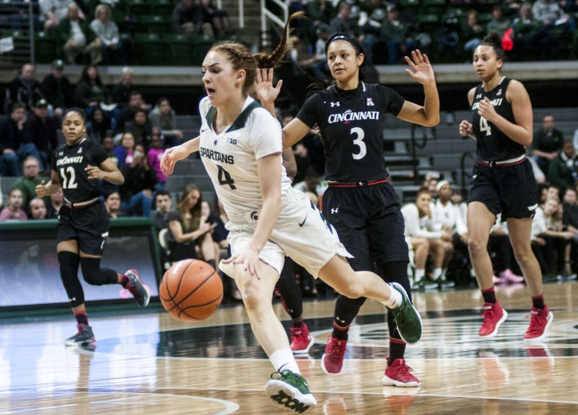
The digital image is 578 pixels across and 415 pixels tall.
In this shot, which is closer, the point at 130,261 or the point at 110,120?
the point at 130,261

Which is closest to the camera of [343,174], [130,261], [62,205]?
[343,174]

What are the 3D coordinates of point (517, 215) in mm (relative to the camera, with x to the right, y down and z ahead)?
(1748, 64, 7046)

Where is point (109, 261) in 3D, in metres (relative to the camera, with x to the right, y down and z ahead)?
(-2.28, 0.69, 11.74)

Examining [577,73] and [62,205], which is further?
[577,73]

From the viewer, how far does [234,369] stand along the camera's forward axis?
594 cm

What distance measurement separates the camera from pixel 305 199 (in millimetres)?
4582

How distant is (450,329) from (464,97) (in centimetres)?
1426

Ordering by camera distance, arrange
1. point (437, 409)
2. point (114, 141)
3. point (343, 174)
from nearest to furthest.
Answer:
point (437, 409)
point (343, 174)
point (114, 141)

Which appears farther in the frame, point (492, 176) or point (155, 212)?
point (155, 212)

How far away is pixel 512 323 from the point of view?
8095mm

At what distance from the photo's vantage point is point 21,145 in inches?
560

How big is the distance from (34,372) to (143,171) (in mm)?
7769

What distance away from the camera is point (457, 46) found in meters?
20.2

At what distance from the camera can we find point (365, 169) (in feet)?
17.6

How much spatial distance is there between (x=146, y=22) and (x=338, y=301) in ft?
46.8

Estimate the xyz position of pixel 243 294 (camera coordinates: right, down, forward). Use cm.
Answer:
(-20, 39, 418)

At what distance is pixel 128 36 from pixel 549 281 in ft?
30.1

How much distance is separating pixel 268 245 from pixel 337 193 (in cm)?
110

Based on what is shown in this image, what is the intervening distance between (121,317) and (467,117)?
1146cm

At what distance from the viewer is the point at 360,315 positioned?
965 cm

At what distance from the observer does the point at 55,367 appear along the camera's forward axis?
21.2ft

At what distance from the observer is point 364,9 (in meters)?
20.0
